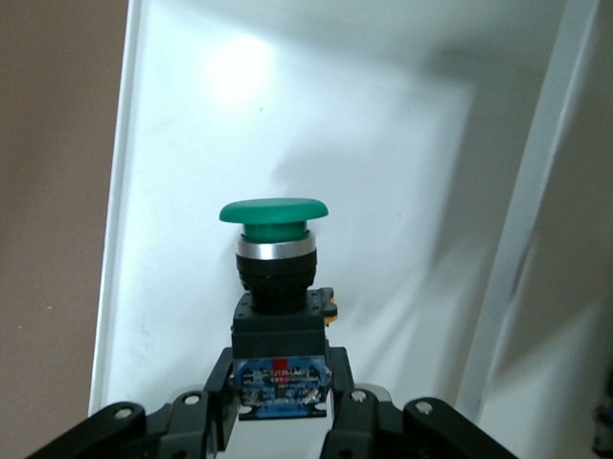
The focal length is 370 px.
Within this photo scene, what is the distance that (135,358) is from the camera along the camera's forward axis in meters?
0.19

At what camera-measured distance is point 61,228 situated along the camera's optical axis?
0.25m

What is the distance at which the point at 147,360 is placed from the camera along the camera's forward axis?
18.9cm

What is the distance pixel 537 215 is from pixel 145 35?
0.600 ft

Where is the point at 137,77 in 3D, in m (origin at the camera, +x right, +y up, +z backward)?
(-0.076, 0.068, -0.164)

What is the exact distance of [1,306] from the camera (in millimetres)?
258

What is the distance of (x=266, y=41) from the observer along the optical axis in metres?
0.17

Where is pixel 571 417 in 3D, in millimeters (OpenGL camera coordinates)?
(126, -89, -176)

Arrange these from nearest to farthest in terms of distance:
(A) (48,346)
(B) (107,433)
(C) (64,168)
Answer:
(B) (107,433)
(C) (64,168)
(A) (48,346)

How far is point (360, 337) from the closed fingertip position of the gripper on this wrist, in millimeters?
53

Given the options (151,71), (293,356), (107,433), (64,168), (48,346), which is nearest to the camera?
(107,433)

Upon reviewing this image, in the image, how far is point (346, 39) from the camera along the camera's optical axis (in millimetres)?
171

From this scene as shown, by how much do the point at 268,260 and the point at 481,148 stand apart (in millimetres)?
128

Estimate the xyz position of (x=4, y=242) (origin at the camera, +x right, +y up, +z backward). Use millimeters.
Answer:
(-207, -8, -250)

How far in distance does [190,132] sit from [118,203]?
0.05 metres

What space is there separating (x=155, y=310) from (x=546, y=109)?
0.651 feet

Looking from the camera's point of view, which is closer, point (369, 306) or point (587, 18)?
point (587, 18)

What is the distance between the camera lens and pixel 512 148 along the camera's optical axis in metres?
0.19

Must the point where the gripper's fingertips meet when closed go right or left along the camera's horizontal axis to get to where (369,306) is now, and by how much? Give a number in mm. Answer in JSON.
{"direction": "right", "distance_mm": 43}

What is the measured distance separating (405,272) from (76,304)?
0.23 m

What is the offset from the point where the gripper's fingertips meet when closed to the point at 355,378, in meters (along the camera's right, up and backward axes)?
(0.037, -0.021, -0.039)

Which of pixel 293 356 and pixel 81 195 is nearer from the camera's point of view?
pixel 293 356

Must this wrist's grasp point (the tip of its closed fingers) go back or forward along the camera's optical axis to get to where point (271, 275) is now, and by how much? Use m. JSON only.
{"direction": "back", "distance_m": 0.037}

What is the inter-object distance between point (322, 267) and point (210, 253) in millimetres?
56

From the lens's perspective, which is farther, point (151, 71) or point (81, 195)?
point (81, 195)

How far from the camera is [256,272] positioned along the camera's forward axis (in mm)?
128

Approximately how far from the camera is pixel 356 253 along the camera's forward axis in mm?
191
